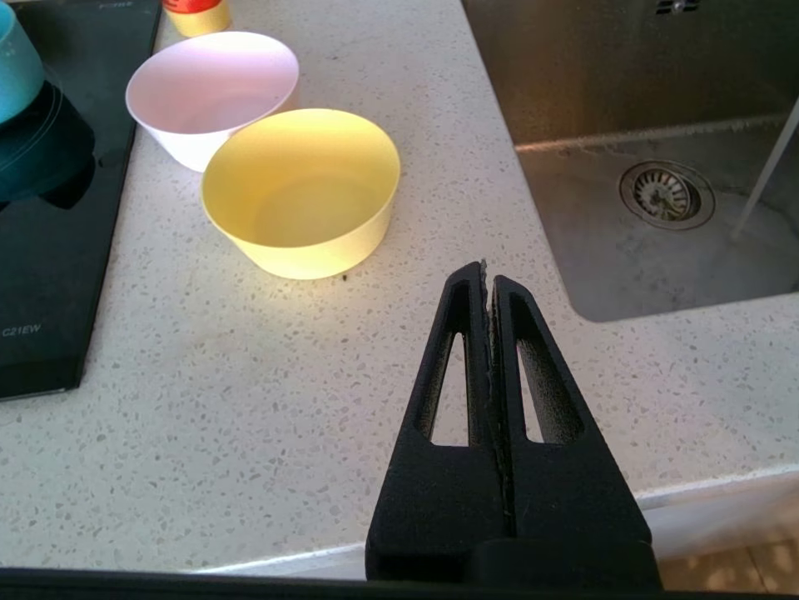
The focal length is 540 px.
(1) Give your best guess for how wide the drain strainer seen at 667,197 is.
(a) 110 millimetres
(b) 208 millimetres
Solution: a
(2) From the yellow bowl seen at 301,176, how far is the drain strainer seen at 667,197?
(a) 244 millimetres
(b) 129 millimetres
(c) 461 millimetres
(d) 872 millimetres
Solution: c
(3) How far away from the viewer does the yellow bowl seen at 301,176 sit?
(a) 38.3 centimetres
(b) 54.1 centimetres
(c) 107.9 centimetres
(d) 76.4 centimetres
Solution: a
